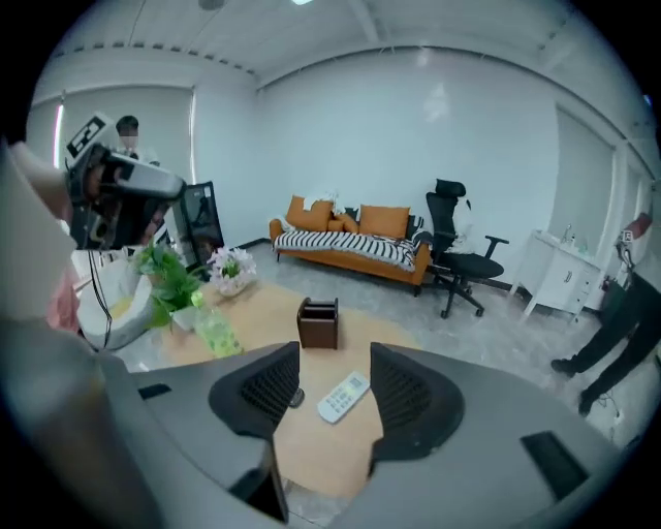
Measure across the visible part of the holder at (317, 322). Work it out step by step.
Physical span ≈ 10.4 cm
Edge pixels: (296, 323), (338, 323)
Span in pixels = 338 - 296 = 42 px
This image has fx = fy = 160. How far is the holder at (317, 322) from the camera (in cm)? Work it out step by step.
Distance from the camera = focal length × physical span / span in pixels = 160 × 10.4 / 42 = 39.6 cm
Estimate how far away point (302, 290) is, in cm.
143.6
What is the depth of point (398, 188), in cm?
153.0
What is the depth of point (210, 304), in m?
0.563
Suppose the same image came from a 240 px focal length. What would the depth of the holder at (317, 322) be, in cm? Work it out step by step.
Distance from the camera = focal length × physical span / span in pixels = 240 × 10.4 / 42 = 59.4 cm
